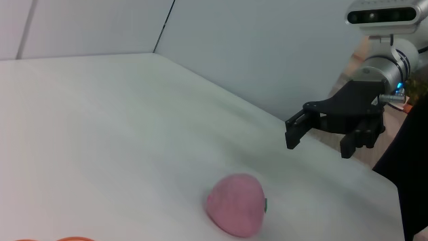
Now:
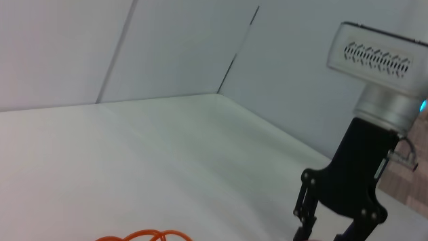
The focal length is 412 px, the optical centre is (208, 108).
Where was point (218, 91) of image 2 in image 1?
[153, 51]
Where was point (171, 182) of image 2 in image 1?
[102, 135]
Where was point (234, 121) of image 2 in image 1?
[171, 78]
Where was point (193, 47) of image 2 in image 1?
[123, 0]
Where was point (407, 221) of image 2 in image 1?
[339, 166]
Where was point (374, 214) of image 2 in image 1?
moved
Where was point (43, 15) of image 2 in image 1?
out of view
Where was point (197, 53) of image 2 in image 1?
[128, 7]
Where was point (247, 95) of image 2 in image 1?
[185, 53]
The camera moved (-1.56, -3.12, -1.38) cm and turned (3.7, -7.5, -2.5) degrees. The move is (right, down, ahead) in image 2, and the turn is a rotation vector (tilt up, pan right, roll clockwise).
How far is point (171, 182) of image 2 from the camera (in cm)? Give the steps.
Match in image 1: (102, 135)
Lens distortion: small
Without the rotation = (102, 135) rotated by (-3.7, 7.5, 2.5) degrees = (156, 157)
Shift in y = 157 − 182 = -25 px
Pixels from centre = 157 − 108 = 49 px
Depth = (focal length × move down − pixels from centre × move ahead) / shift = (412 × (-3.12) − 49 × (-1.38)) / (-25) = (-1285.44 − (-67.62)) / (-25) = -1217.82 / (-25) = 48.7 cm
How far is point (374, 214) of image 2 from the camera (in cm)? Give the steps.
Match in image 1: it moved, so can't triangulate
Depth ≈ 35.2 cm
